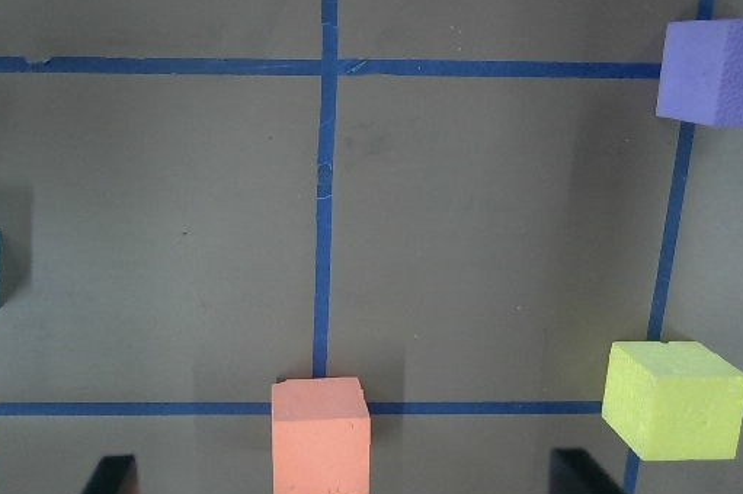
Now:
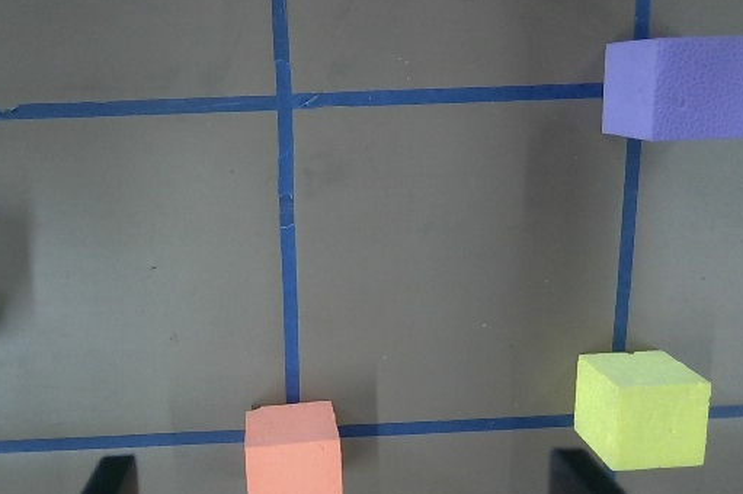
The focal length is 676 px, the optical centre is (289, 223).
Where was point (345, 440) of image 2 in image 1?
[372, 418]
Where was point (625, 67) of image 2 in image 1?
[688, 48]
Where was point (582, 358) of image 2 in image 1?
[616, 345]
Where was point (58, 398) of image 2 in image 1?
[80, 362]
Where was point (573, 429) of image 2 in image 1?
[601, 416]
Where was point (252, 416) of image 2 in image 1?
[278, 389]
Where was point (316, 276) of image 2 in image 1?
[350, 250]
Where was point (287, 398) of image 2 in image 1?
[314, 373]
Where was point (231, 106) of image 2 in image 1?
[274, 69]
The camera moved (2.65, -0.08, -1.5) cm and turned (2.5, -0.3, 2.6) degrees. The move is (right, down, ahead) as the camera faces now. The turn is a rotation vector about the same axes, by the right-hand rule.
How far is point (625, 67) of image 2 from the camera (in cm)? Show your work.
Same point in image 1: (688, 48)
Lens distortion: small
Without the rotation = (688, 48) rotated by (-2.5, 0.3, -2.6) degrees = (681, 61)
Shift in x = 681 - 625 = 56 px
Pixels from centre = 681 - 289 = 392 px
Depth = (focal length × move right - pixels from centre × move ahead) / shift = (676 × 2.65 - 392 × (-1.5)) / 56 = (1791.4 - (-588)) / 56 = 2379.4 / 56 = 42.5 cm
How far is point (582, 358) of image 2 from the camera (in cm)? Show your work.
Same point in image 1: (616, 345)
Lens distortion: small
Without the rotation = (616, 345) rotated by (-2.5, 0.3, -2.6) degrees = (629, 361)
Shift in x = 629 - 582 = 47 px
Pixels from centre = 629 - 289 = 340 px
Depth = (focal length × move right - pixels from centre × move ahead) / shift = (676 × 2.65 - 340 × (-1.5)) / 47 = (1791.4 - (-510)) / 47 = 2301.4 / 47 = 49.0 cm
